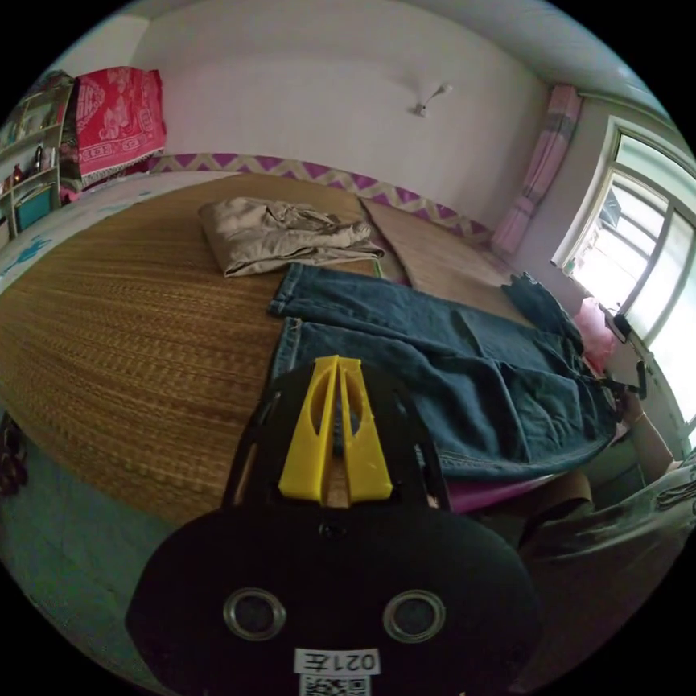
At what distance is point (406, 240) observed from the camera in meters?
1.166

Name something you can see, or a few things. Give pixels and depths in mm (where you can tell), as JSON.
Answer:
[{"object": "folded beige garment", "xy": [283, 235], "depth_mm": 502}, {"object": "woven straw mat", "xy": [129, 326]}, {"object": "dark blue jeans", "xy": [443, 349], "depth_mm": 483}]

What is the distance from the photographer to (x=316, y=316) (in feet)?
1.370

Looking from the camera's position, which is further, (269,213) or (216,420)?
(269,213)

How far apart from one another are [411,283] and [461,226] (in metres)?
2.343

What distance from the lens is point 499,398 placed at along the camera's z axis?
0.421 meters

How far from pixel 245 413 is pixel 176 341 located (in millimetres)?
177

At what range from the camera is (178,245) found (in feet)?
1.626

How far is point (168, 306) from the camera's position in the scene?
344mm

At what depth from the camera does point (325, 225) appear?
2.297 feet

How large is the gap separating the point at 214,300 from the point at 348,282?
1.018 feet

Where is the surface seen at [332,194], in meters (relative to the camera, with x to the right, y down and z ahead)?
(-0.118, -1.247, 1.604)

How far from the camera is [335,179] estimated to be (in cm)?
196.6

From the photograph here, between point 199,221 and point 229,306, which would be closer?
point 229,306

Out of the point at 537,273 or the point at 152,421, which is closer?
the point at 152,421

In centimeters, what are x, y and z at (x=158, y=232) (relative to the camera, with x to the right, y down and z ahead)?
(-61.1, -38.3, 52.5)

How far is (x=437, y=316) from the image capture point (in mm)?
609

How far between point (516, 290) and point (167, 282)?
4.929 feet
